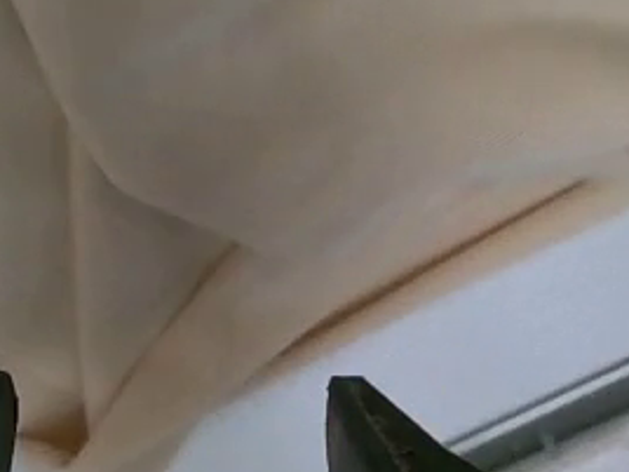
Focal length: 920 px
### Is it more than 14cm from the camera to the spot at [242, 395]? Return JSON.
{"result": true}

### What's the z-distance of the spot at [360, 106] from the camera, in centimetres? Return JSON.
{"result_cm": 20}

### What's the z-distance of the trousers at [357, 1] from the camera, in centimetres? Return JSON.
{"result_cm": 18}

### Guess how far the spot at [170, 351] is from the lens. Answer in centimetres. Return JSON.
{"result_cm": 22}

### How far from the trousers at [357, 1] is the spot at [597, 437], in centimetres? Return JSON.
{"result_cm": 19}

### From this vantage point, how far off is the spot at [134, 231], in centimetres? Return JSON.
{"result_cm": 20}

